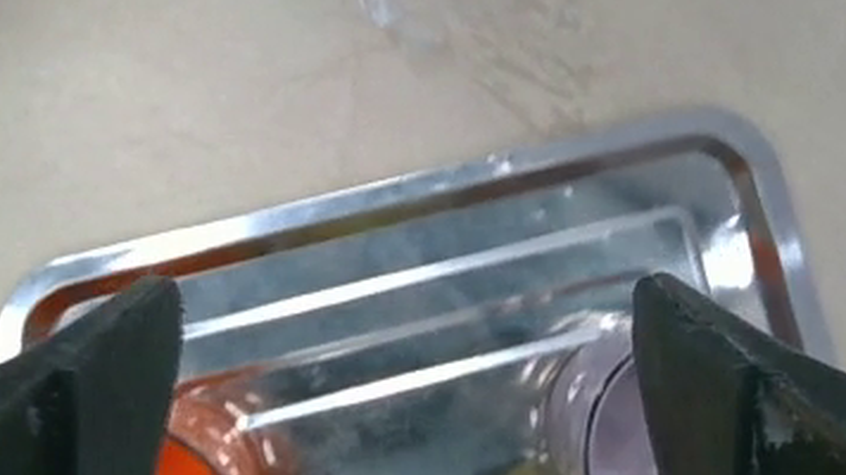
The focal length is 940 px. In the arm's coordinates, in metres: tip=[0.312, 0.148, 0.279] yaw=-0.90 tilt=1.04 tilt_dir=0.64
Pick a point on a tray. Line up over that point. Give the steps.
Tray: at (383, 317)
Where the gripper would land: (383, 317)
Offset right in the image ≈ 0.000 m
Offset up in the image ≈ 0.000 m
Image right, in the arm's axes = (cos(yaw), sin(yaw)) = (cos(-0.90), sin(-0.90)) = (0.622, -0.783)
Image up, in the arm's axes = (-sin(yaw), cos(yaw)) = (0.783, 0.622)
Move = offset right × image right + offset up × image up = 0.000 × (0.622, -0.783) + 0.000 × (0.783, 0.622) = (0.000, 0.000) m
New position = tip + move = (0.312, 0.148) + (0.000, 0.000) = (0.312, 0.148) m
Distance to move = √(0.000² + 0.000²) = 0.000 m
Already lined up (within 0.02 m)? 0.000 < 0.02, so yes
